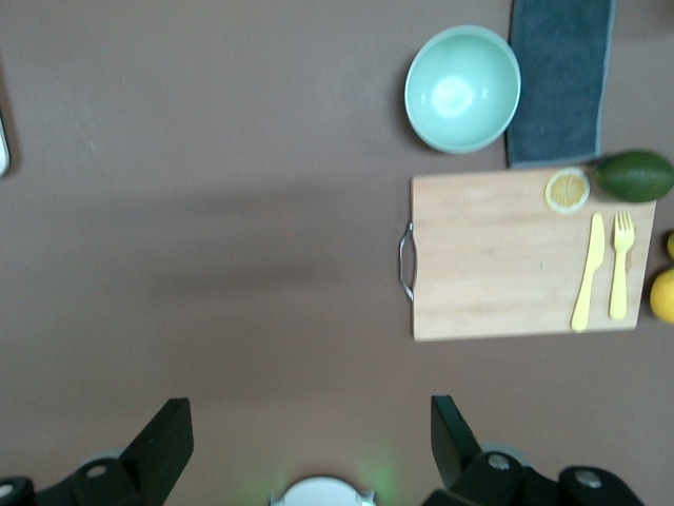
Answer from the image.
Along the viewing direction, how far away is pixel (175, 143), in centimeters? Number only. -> 53
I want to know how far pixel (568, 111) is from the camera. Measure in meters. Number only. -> 0.52
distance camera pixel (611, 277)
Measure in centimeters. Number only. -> 57
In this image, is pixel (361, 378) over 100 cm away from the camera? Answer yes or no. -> no
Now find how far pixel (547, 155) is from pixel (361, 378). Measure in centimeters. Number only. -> 41
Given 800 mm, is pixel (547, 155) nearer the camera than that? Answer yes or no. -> yes
